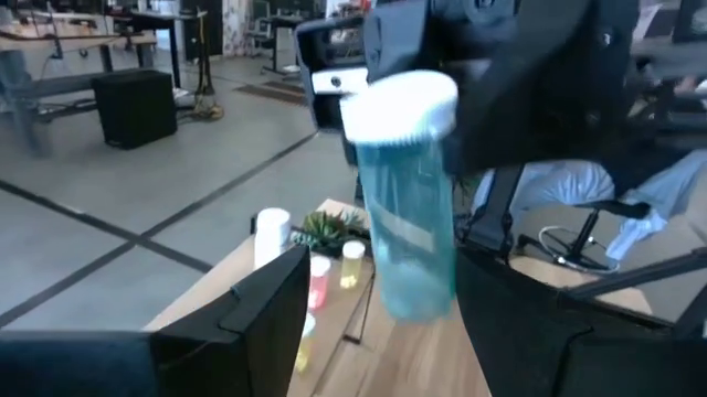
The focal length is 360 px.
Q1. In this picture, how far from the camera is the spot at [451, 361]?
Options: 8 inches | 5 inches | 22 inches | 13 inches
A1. 22 inches

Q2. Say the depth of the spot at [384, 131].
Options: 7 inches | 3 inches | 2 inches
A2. 3 inches

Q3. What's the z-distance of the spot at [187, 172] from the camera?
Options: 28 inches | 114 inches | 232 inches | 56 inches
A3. 114 inches

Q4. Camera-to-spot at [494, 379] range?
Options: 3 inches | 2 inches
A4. 3 inches

